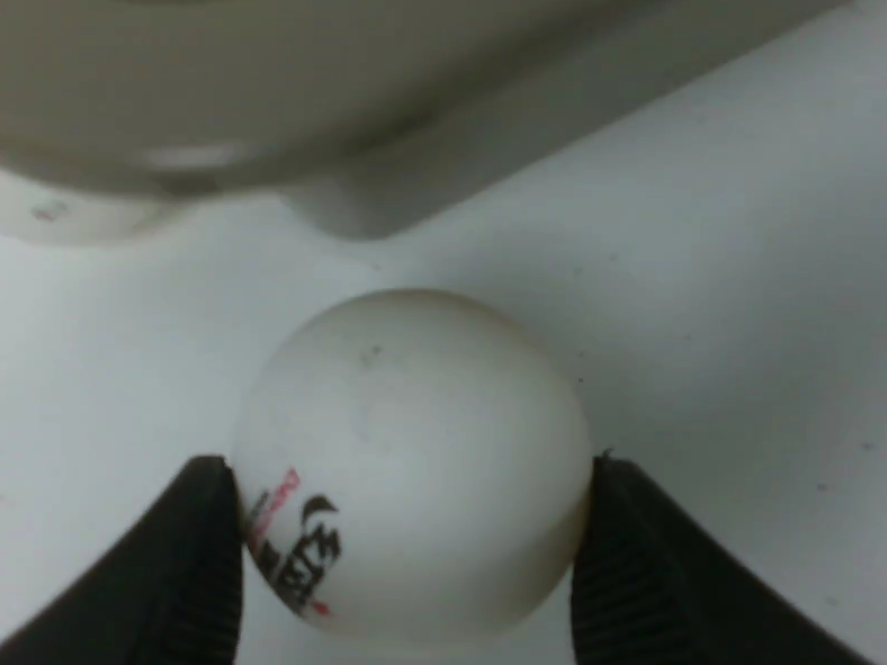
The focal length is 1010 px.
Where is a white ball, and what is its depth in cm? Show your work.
Pixel: (412, 459)
Edges: (243, 504), (589, 438)
Size in the image = √((589 − 243)² + (504 − 438)²) = 352 px
True size ≈ 3.6 cm
Depth = focal length × true size ÷ size in the image = 1010 × 3.6 ÷ 352 = 10.3 cm
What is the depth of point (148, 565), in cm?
9.1
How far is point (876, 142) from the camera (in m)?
0.167
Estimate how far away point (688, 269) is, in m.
0.161
